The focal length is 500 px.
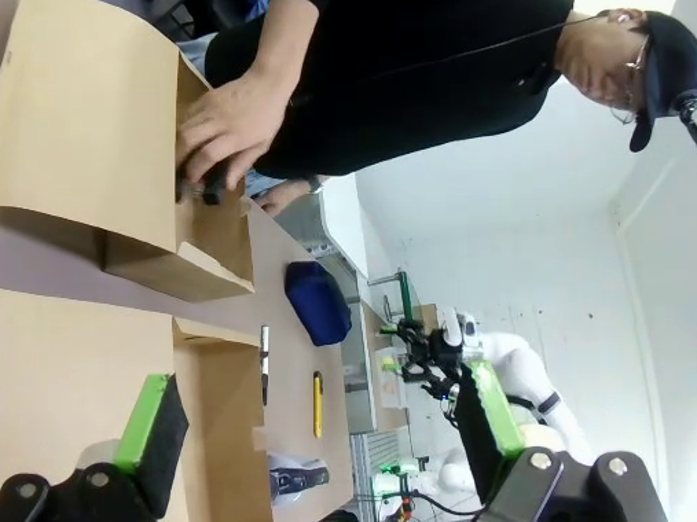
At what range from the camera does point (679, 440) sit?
268.6 centimetres

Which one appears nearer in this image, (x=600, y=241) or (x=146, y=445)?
(x=146, y=445)

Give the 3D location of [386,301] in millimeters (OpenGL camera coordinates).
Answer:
(213, -224, -2739)

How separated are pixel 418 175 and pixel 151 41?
3167 mm

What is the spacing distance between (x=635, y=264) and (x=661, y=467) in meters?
1.56

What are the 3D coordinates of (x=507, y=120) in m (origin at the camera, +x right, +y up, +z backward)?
(0.265, 0.229, -0.770)

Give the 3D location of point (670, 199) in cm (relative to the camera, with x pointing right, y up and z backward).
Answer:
(223.4, 40.0, -293.6)

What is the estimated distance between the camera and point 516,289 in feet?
12.24

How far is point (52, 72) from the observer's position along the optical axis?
0.33 meters

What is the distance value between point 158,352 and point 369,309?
1946 mm

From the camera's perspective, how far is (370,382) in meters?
2.07

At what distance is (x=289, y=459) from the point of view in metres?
0.77

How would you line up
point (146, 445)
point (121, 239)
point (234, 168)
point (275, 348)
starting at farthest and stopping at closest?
point (275, 348)
point (234, 168)
point (121, 239)
point (146, 445)

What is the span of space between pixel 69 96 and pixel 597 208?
4.18 metres

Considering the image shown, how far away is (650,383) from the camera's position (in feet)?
10.13

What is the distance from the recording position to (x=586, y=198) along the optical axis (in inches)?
146.14

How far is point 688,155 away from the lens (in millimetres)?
2669

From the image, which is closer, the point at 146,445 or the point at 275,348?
the point at 146,445

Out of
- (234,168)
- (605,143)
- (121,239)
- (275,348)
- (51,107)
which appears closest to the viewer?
(51,107)

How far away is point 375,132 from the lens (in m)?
0.80

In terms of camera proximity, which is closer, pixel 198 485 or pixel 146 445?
pixel 146 445

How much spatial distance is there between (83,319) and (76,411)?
2.63 inches

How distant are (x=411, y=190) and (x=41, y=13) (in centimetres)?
339.7
